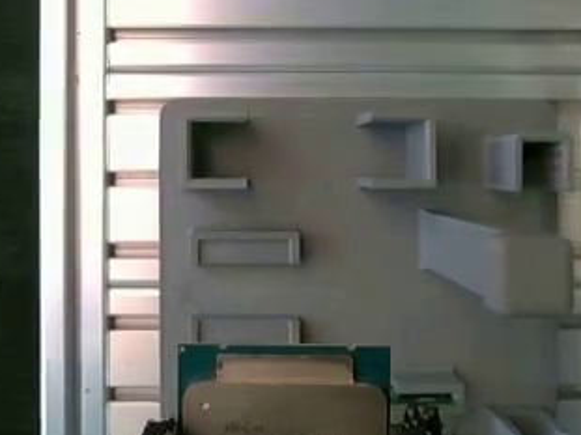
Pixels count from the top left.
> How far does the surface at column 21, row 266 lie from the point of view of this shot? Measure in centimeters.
About 122.4 cm from the camera.
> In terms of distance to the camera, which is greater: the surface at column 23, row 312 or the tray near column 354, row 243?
The surface at column 23, row 312.
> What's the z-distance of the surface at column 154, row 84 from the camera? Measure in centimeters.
About 40.2 cm.
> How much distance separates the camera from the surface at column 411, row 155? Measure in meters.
It's 0.398 m away.
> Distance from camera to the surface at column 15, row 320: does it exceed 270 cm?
no
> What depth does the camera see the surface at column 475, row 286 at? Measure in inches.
Depth: 12.9 in.
